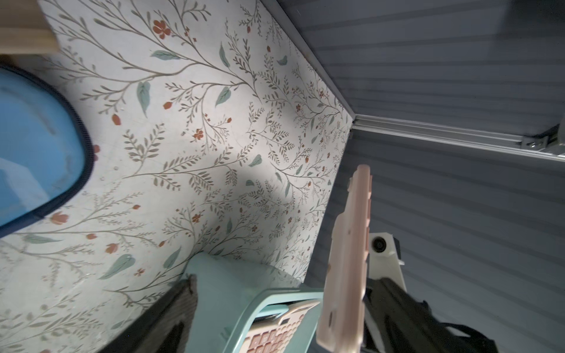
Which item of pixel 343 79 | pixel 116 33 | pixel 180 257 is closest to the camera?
pixel 116 33

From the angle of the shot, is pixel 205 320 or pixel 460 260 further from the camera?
pixel 460 260

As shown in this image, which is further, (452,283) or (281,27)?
(452,283)

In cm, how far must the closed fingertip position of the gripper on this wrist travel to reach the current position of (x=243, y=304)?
14.9

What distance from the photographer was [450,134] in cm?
55.8

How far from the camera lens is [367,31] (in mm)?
320

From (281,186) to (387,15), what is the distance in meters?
0.32

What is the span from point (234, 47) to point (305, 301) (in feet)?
1.26

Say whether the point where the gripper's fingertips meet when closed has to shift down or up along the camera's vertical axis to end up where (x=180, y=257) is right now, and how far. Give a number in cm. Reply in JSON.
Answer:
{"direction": "down", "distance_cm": 5.7}

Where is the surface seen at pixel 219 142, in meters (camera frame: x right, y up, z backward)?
(-0.089, 0.045, -0.284)

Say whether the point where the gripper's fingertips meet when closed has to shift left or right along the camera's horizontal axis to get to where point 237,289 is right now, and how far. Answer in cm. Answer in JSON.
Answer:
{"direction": "left", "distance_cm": 5.2}

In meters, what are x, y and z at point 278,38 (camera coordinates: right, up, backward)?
(-0.006, 0.207, -0.319)

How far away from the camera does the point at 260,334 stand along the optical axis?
25.6 centimetres

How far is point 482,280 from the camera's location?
0.50 m

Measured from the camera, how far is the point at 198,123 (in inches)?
9.99

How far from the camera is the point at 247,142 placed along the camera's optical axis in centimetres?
32.7

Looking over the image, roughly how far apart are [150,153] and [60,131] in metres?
0.08

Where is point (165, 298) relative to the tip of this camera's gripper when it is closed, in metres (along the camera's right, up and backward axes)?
(-0.047, 0.004, 0.015)

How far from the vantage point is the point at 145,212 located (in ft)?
0.75

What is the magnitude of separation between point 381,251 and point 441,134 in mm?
485

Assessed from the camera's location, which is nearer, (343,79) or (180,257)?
(180,257)

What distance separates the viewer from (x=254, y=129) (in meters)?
0.33

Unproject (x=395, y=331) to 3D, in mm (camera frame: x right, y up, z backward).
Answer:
(46, -59, -81)

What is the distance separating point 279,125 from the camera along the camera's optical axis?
376mm

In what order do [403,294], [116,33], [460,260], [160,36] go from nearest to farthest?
[403,294], [116,33], [160,36], [460,260]

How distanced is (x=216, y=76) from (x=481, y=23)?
33.9 cm

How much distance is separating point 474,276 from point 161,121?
0.76m
